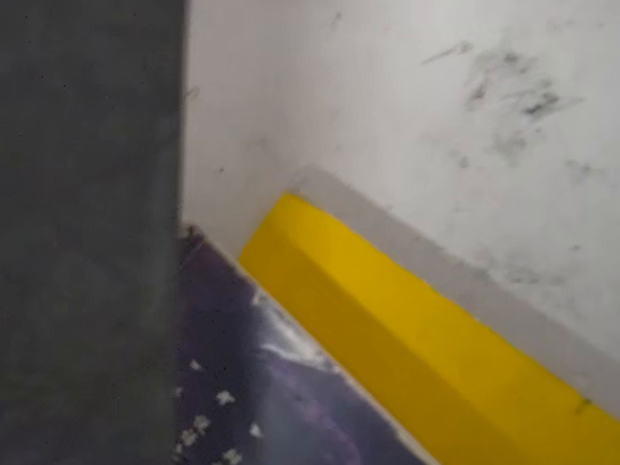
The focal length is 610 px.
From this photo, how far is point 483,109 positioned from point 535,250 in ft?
0.101

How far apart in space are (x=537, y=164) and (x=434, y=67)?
0.095 ft

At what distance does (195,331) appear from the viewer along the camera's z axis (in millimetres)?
123

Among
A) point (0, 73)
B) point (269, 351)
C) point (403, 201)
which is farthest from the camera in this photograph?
point (403, 201)

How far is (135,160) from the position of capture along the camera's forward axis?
91mm

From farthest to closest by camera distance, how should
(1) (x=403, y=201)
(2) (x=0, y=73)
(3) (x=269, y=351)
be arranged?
(1) (x=403, y=201) → (3) (x=269, y=351) → (2) (x=0, y=73)

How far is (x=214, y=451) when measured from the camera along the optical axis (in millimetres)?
119

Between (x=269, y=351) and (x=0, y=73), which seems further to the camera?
(x=269, y=351)

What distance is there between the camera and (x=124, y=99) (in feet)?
0.294

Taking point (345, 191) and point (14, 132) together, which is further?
point (345, 191)

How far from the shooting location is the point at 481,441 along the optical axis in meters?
0.134

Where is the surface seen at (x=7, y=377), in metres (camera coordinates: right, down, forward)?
(-0.043, 0.020, 0.079)

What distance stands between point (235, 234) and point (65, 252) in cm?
7.0

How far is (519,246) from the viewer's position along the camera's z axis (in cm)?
15.3

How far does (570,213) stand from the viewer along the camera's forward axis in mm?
154

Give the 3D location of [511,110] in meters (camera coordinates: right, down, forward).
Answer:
(0.039, -0.024, 0.157)

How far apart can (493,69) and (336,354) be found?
0.068 metres

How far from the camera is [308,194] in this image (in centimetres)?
15.4

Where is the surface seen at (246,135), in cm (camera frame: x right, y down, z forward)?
(-1.7, -2.2, 15.5)

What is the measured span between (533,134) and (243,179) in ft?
0.200

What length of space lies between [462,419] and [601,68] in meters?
0.075

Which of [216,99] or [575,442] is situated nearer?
[575,442]

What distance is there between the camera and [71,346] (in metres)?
0.086
